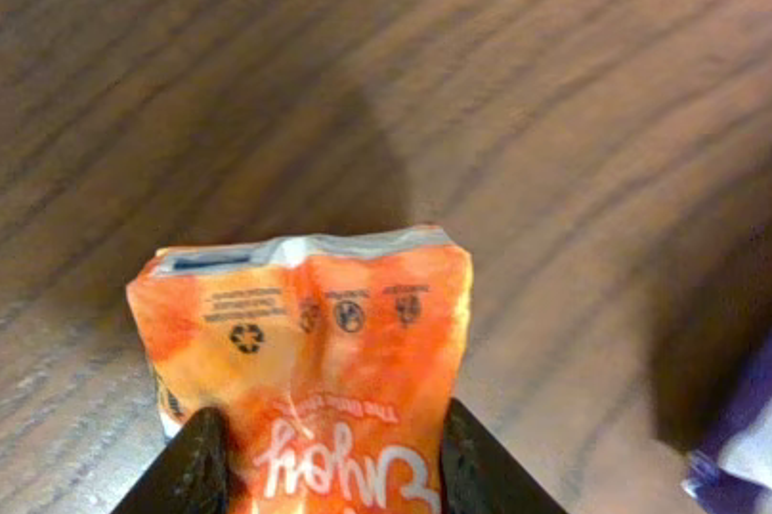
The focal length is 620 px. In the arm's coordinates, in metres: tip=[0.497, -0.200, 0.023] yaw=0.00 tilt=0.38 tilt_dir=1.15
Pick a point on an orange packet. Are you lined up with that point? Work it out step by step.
Orange packet: pixel (302, 329)
Going straight down, the gripper lands at: (314, 458)
Offset right in the image ≈ -0.003 m
Offset up in the image ≈ 0.022 m
Image right, in the arm's axes = (cos(yaw), sin(yaw)) = (cos(0.00), sin(0.00)) = (1.000, 0.000)
Image up, in the arm's axes = (-sin(yaw), cos(yaw)) = (0.000, 1.000)
Move = offset right · image right + offset up · image up = -0.003 · (1.000, 0.000) + 0.022 · (0.000, 1.000) = (-0.003, 0.022) m
Goal = tip + move = (0.497, -0.200) + (-0.003, 0.022) = (0.494, -0.178) m
Length of the move = √((-0.003)² + 0.022²) = 0.022 m
Lined up (within 0.02 m)? 0.022 ≥ 0.02, so no
